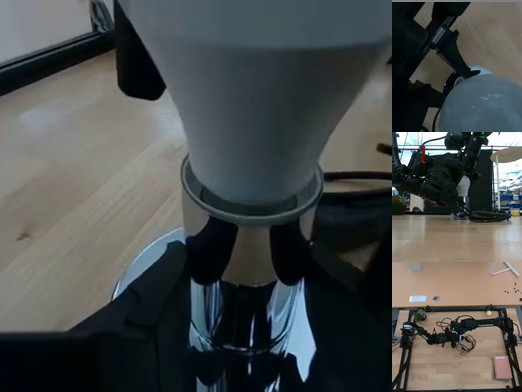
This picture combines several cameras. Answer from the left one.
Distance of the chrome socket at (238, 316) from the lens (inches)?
~4.3 inches
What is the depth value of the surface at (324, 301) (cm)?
~8.5 centimeters
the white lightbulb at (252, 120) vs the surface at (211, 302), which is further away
the surface at (211, 302)
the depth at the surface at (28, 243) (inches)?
~7.6 inches
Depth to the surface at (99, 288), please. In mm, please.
~170 millimeters
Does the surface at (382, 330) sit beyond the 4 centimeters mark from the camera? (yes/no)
yes
